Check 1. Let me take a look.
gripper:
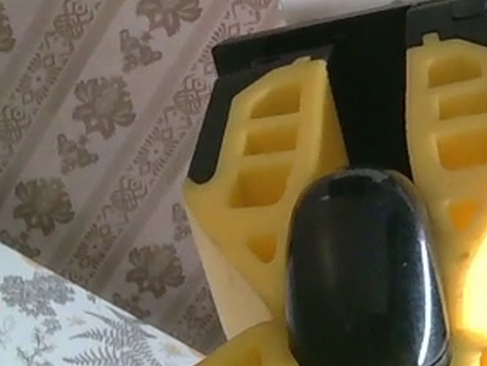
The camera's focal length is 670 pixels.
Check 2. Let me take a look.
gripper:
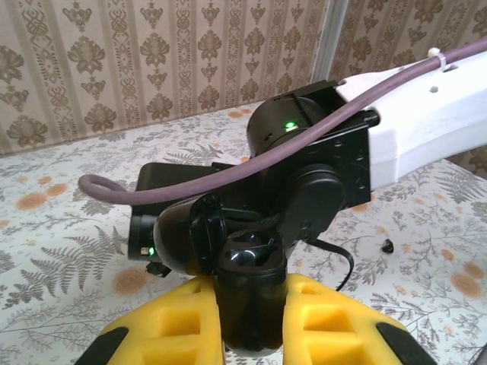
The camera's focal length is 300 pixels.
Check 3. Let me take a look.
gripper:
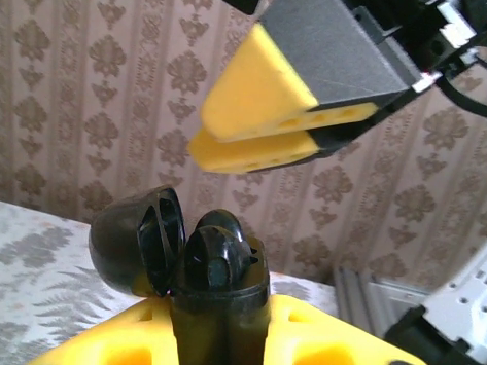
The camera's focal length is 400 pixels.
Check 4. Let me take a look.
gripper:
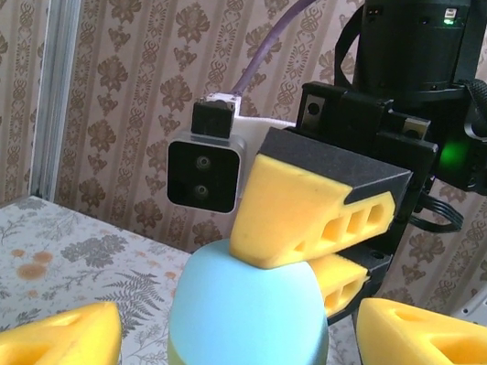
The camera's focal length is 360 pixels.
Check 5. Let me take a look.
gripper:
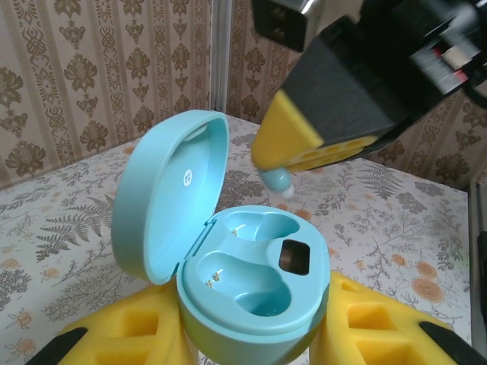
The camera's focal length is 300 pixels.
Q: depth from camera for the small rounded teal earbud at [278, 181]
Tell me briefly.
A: Approximately 16.2 cm.
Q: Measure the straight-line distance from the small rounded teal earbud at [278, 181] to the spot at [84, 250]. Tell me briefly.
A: Close to 36.1 cm.
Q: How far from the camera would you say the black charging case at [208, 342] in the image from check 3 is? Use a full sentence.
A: The camera is 7.3 cm from the black charging case at [208, 342] in the image from check 3.
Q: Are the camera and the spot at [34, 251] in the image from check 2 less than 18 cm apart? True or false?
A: False.
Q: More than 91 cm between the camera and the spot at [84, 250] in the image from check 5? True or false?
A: False.
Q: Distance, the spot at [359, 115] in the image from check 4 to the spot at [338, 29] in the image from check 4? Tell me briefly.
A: Roughly 54.8 cm in a straight line.
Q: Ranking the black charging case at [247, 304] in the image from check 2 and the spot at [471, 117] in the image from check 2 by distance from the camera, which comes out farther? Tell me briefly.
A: Probably the spot at [471, 117] in the image from check 2.
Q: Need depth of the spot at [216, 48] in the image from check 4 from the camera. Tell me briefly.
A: It's about 67.6 cm away.
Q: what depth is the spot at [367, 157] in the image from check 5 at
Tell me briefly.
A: I'd estimate 78.9 cm.
